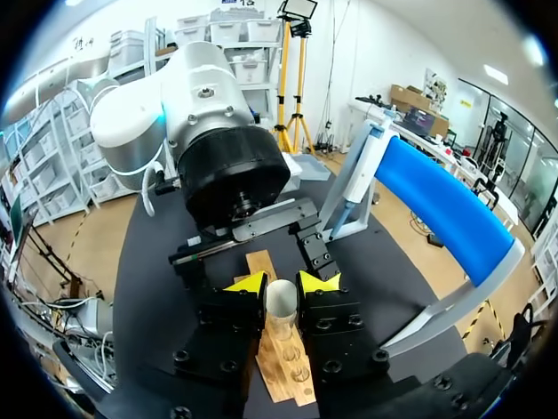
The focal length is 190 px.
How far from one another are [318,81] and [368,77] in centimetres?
89.1

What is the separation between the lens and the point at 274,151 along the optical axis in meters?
0.10

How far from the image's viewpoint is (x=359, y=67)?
1911 millimetres

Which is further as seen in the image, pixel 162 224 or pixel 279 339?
pixel 162 224

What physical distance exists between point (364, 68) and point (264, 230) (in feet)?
9.84

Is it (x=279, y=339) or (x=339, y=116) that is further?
(x=339, y=116)

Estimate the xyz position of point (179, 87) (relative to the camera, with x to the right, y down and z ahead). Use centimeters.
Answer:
(-10.5, -12.5, 14.3)

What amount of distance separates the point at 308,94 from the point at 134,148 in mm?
2401

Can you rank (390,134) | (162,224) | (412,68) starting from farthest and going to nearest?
(412,68) > (162,224) > (390,134)

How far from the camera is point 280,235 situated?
0.43 metres

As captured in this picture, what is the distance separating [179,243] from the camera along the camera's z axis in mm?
397

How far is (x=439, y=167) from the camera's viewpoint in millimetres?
159

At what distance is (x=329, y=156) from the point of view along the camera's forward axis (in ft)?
8.10

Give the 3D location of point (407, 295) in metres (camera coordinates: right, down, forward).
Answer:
(0.269, 0.185, 0.297)

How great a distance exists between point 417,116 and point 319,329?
2240 mm

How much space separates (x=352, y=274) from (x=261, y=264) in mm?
198

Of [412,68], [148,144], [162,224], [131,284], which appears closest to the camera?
[148,144]

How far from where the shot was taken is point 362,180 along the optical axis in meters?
0.24

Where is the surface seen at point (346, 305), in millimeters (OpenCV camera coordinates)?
(32, 46, 78)

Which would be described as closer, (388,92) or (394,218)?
(394,218)

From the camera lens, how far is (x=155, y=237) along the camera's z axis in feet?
1.32

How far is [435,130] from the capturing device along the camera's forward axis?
1.45 m

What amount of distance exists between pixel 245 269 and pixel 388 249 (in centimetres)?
33.3
